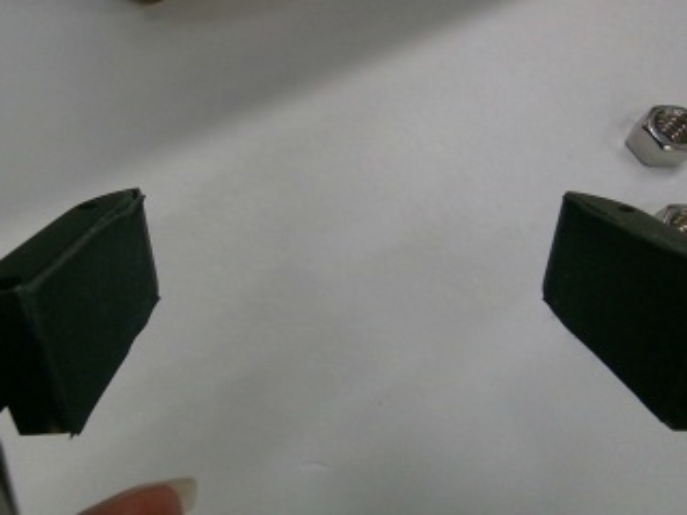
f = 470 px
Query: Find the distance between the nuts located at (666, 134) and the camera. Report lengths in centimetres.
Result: Approximately 18.1cm
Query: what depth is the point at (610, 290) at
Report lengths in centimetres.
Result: Approximately 7.9cm
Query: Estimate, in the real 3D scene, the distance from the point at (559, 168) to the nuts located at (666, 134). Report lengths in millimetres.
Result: Approximately 40mm
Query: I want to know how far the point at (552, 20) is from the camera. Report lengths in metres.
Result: Approximately 0.220m
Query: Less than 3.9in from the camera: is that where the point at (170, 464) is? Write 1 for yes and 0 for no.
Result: 0
